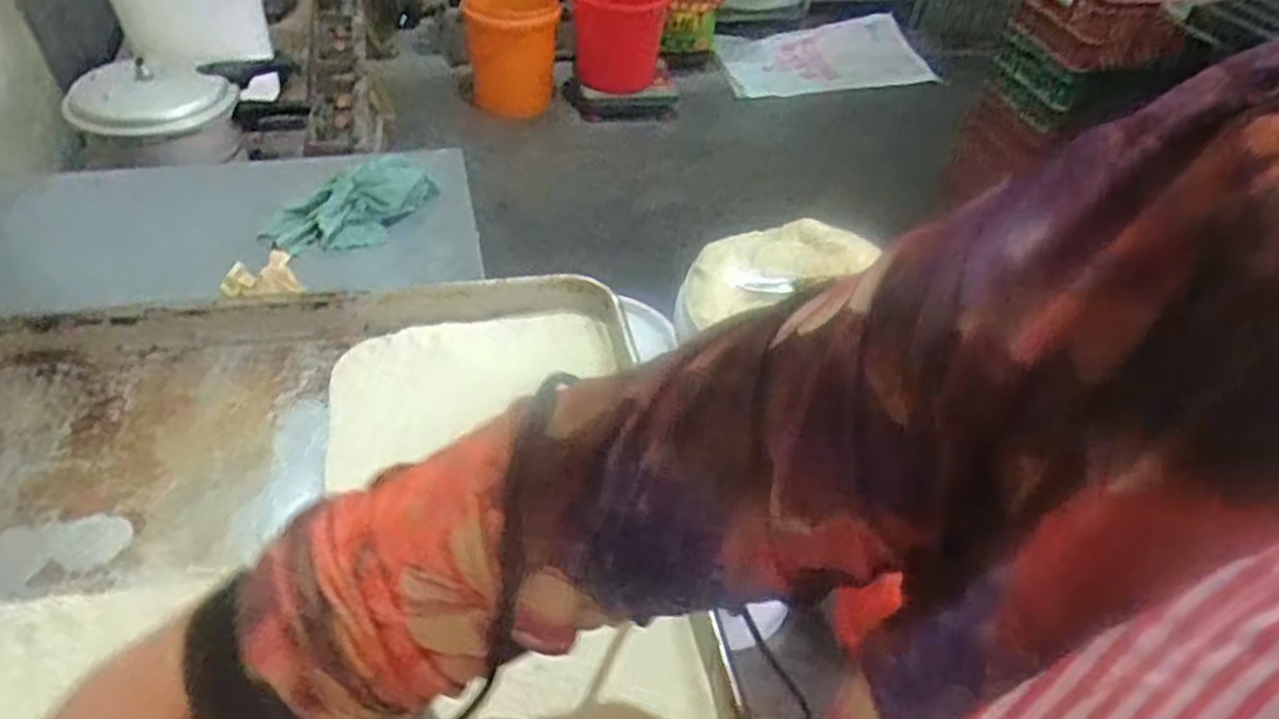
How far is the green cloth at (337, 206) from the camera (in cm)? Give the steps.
Endpoints: (287, 253), (423, 168)
Real size ~ 17.7 cm
Size in pixels = sqrt((423 - 287)**2 + (253 - 168)**2) = 160 px
Focal length ~ 780 px
Depth = focal length * real size / size in pixels = 780 * 17.7 / 160 = 86.3 cm
